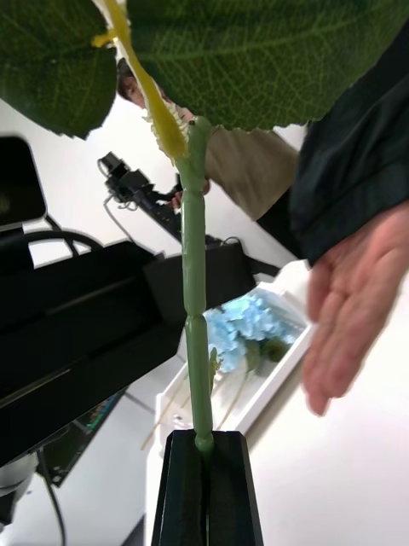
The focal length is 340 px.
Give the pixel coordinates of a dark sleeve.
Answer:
(359, 154)

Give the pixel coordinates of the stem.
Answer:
(194, 324)

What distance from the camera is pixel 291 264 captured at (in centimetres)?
100.4

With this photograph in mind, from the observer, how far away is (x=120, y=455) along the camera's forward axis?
91.96 inches

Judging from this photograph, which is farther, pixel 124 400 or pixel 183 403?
pixel 124 400

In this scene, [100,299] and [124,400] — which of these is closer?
[100,299]

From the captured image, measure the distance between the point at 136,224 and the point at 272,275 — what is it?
1.425 metres

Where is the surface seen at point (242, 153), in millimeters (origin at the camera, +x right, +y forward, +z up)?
(167, 1324, 476)

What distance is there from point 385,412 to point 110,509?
103.24 inches

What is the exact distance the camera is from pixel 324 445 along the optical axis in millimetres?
430

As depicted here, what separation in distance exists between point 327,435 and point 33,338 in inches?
16.78

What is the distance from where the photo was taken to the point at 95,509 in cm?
232.8

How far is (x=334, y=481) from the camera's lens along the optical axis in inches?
14.96

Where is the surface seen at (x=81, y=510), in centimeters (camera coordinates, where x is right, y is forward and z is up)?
(-82.9, 230.8, -164.8)

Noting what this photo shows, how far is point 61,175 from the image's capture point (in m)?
2.231

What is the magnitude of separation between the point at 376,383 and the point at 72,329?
0.413 m

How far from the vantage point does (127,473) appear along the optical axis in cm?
235.2

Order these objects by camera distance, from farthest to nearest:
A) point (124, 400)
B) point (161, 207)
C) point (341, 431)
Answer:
point (124, 400), point (161, 207), point (341, 431)

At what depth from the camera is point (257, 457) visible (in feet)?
1.744
